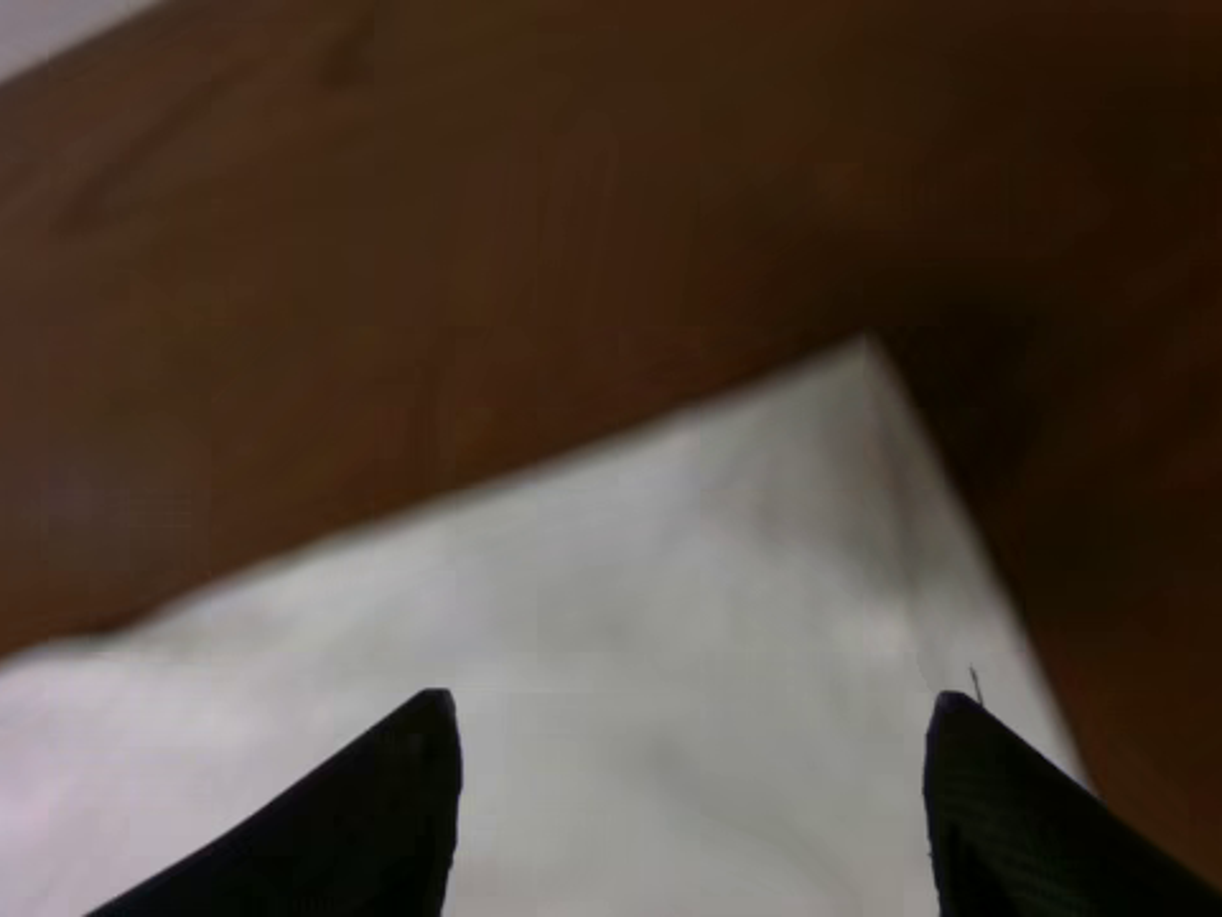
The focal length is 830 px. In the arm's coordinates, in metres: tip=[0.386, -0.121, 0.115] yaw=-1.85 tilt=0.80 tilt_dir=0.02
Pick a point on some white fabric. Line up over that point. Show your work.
White fabric: at (696, 607)
Going straight down, the gripper lands at: (837, 746)
Gap right in the picture ~ -0.036 m
Gap up in the picture ~ 0.035 m
Picture right, in the arm's axes = (cos(yaw), sin(yaw)) = (cos(-1.85), sin(-1.85)) = (-0.276, -0.961)
Picture up, in the arm's axes = (-sin(yaw), cos(yaw)) = (0.961, -0.276)
Move = gap right * picture right + gap up * picture up = -0.036 * (-0.276, -0.961) + 0.035 * (0.961, -0.276) = (0.044, 0.025) m
New position = tip + move = (0.386, -0.121) + (0.044, 0.025) = (0.430, -0.096) m
Length of the move = sqrt(0.044**2 + 0.025**2) = 0.051 m
Lined up to begin with (within 0.02 m)? 0.051 >= 0.02, so no
